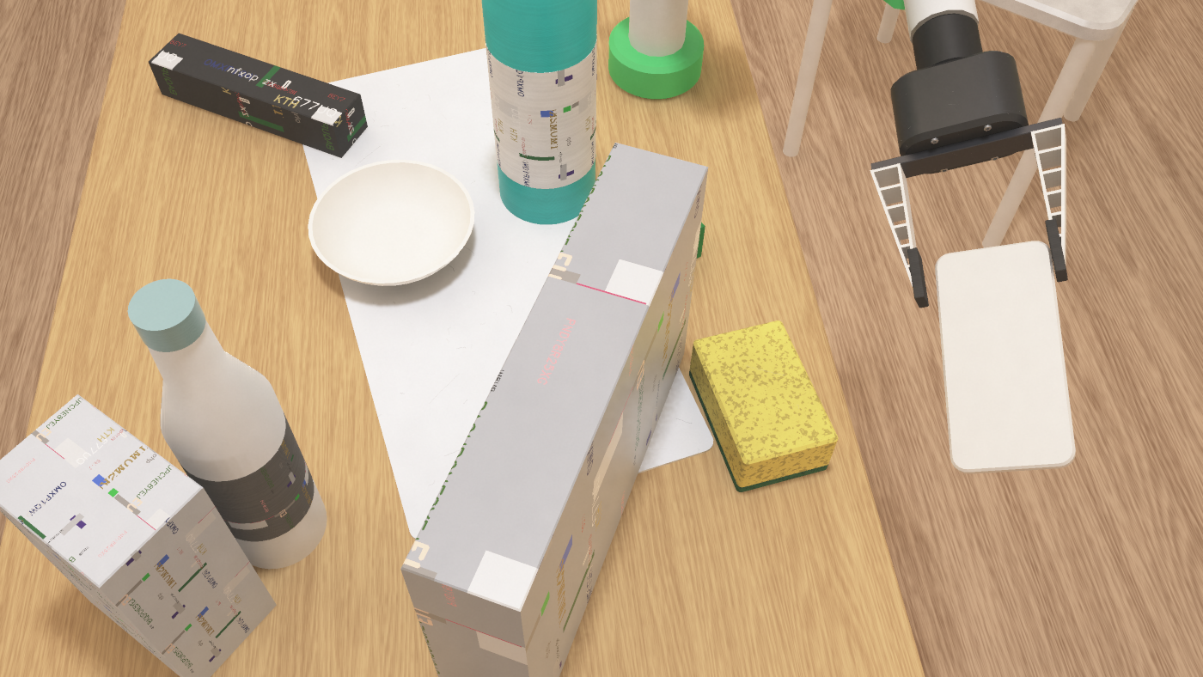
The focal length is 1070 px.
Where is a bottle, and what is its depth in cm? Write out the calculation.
Pixel: (228, 430)
Edge pixels: (171, 448), (276, 396)
Apparent size = sqrt((276 - 171)^2 + (448 - 396)^2) = 117 px
Actual size: about 5.8 cm
Distance = focal length * actual size / apparent size = 1070 * 5.8 / 117 = 53.0 cm
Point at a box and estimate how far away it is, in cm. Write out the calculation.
Pixel: (259, 94)
Edge pixels: (152, 57), (364, 130)
Apparent size = sqrt((364 - 152)^2 + (130 - 57)^2) = 224 px
Actual size: about 18.6 cm
Distance = focal length * actual size / apparent size = 1070 * 18.6 / 224 = 88.8 cm
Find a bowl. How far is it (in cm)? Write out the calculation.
Pixel: (391, 222)
Edge pixels: (308, 222), (473, 222)
Apparent size = 473 - 308 = 165 px
Actual size: about 12.2 cm
Distance = focal length * actual size / apparent size = 1070 * 12.2 / 165 = 79.1 cm
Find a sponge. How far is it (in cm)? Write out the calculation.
Pixel: (761, 405)
Edge pixels: (732, 331), (793, 478)
Apparent size = sqrt((793 - 732)^2 + (478 - 331)^2) = 159 px
Actual size: about 10.5 cm
Distance = focal length * actual size / apparent size = 1070 * 10.5 / 159 = 70.7 cm
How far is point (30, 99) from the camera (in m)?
1.965
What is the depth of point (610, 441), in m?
0.551
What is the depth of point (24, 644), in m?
0.632
